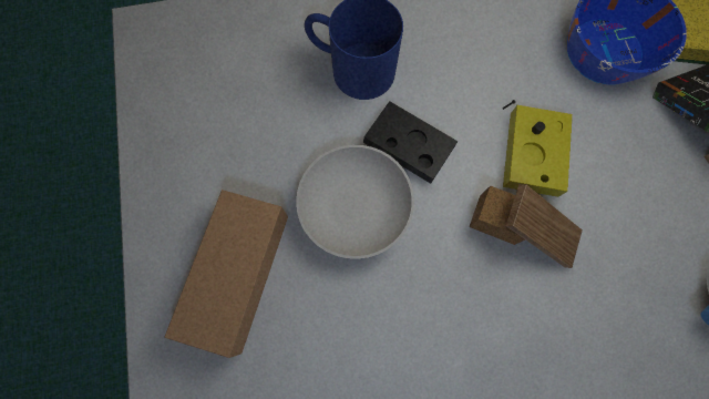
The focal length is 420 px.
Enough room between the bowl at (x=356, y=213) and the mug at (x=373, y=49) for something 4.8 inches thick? no
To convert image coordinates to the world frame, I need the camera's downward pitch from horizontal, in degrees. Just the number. 75
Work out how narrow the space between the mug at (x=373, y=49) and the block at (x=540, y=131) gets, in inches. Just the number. 6.2
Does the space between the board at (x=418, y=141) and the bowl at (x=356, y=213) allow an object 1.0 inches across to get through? no
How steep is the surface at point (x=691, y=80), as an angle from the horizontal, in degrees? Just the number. 29
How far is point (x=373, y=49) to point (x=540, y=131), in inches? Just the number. 9.4
